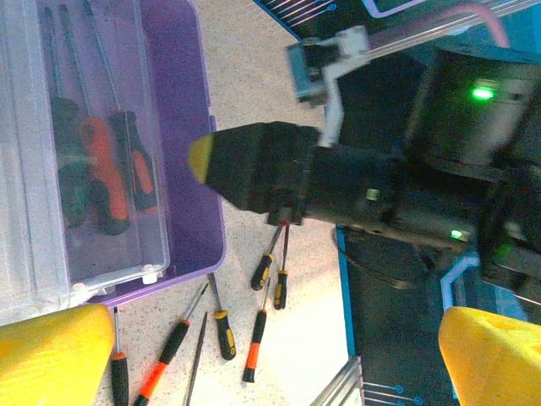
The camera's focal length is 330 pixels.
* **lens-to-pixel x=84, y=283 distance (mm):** 185
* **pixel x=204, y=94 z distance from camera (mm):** 319
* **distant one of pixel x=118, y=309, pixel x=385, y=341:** pixel x=385, y=341
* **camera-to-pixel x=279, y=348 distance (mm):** 511
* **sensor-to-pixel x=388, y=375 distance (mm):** 757
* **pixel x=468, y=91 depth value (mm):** 161
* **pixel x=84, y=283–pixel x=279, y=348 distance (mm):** 391
